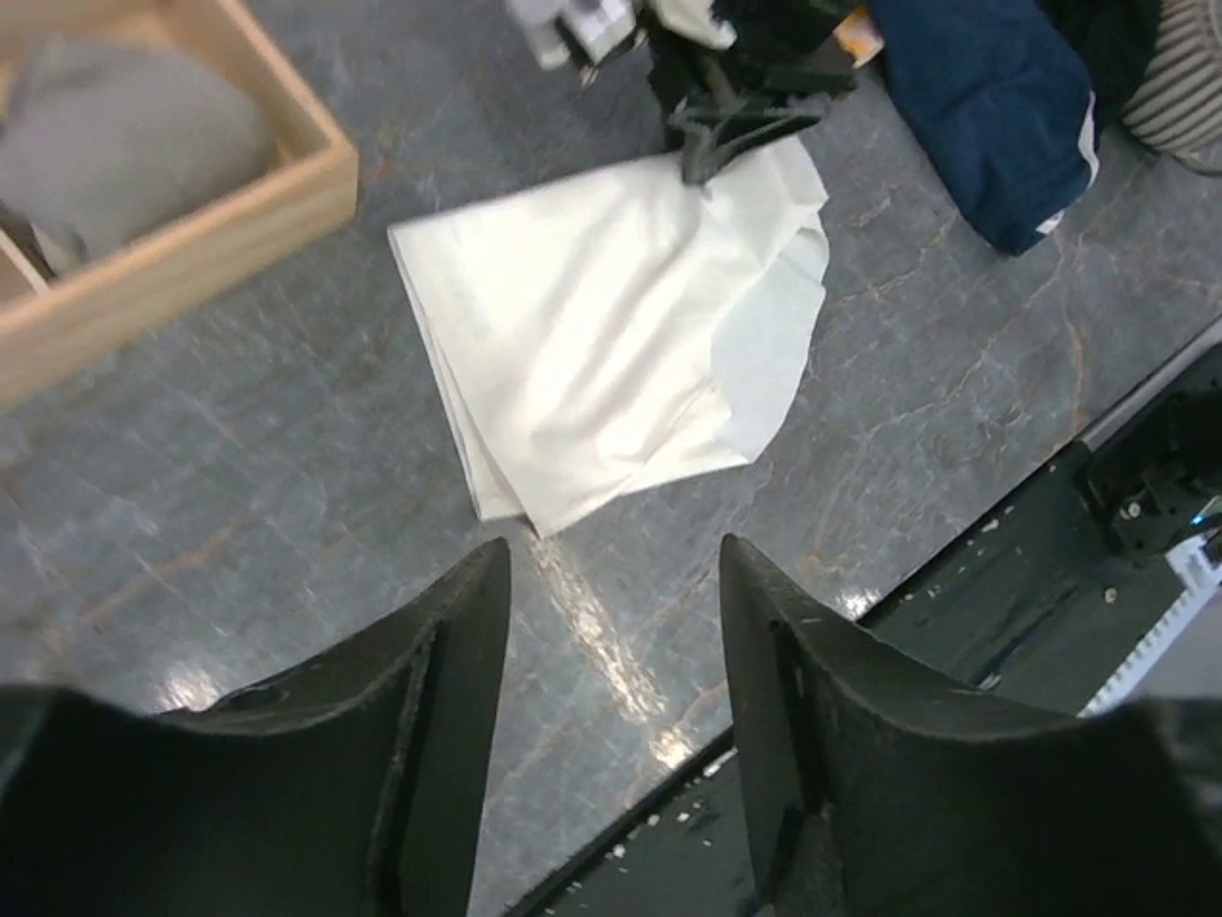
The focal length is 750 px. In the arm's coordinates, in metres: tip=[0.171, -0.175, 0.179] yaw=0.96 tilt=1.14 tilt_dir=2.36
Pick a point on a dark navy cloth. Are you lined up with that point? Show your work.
Dark navy cloth: pixel (986, 81)
Spot straight below the gripper: (470, 600)
Error right in the image ≈ 0.288 m
Error up in the image ≈ 0.312 m
Image right, in the arm's axes = (cos(yaw), sin(yaw)) = (cos(0.96), sin(0.96)) = (0.574, 0.819)
Image up, in the arm's axes = (-sin(yaw), cos(yaw)) = (-0.819, 0.574)
Move = error right * image right + error up * image up = 0.288 * (0.574, 0.819) + 0.312 * (-0.819, 0.574) = (-0.090, 0.415) m
Goal = tip + move = (0.171, -0.175) + (-0.090, 0.415) = (0.081, 0.240) m
Length of the move = sqrt((-0.090)^2 + 0.415^2) = 0.425 m
Lined up (within 0.02 m)? 0.425 >= 0.02, so no
